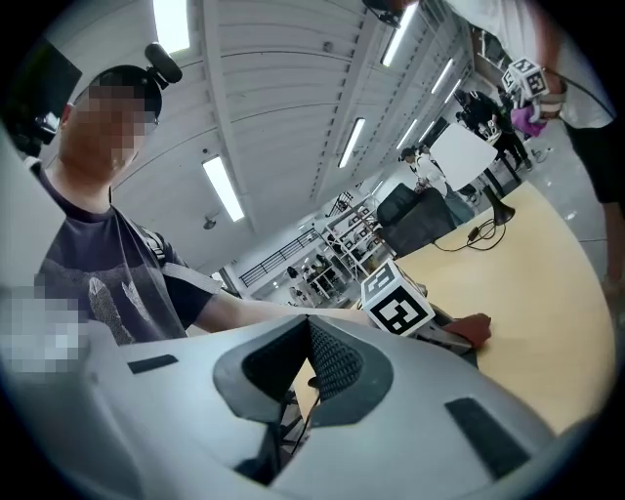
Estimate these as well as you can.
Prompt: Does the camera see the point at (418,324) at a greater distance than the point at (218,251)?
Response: no

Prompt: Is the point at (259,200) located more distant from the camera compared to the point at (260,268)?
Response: no

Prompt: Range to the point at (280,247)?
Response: 13.7 ft

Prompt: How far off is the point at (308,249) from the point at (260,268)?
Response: 4.7 ft

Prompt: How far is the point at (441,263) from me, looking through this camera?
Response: 1.6 ft

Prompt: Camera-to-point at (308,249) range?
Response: 13.6 ft

